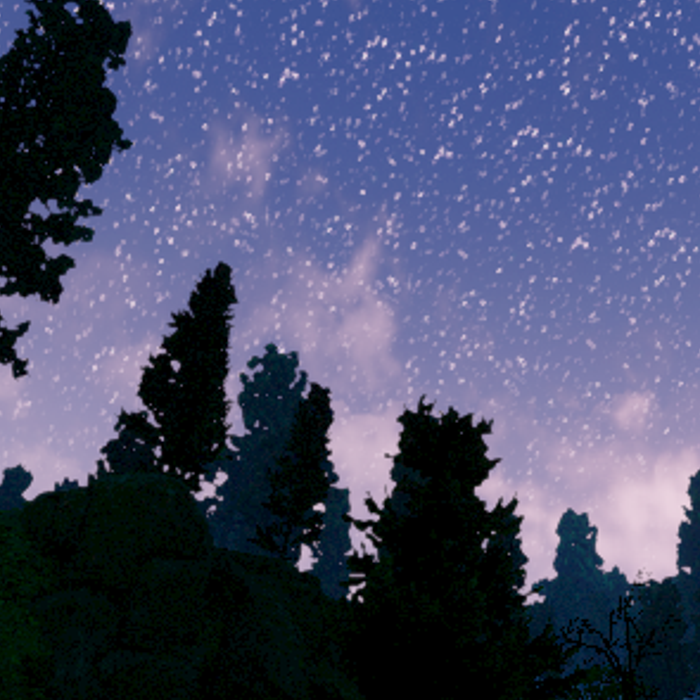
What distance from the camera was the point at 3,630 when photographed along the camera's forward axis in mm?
25913

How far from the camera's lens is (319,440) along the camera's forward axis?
192 ft

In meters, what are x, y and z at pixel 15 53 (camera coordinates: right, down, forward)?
(-22.98, -20.61, 57.26)

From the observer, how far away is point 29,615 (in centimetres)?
2668

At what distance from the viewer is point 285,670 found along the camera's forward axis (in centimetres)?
2783

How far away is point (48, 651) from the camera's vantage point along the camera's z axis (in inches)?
1015

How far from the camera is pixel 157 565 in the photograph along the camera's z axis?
93.1ft

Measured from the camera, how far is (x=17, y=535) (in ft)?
99.5

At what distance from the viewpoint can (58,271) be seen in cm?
5304

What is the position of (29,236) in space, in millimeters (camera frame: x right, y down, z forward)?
(-19799, -7033, 50898)

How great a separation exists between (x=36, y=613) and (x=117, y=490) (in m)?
5.24

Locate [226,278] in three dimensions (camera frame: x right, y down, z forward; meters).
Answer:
(-6.96, -4.06, 45.78)

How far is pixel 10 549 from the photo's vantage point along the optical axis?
96.8 ft
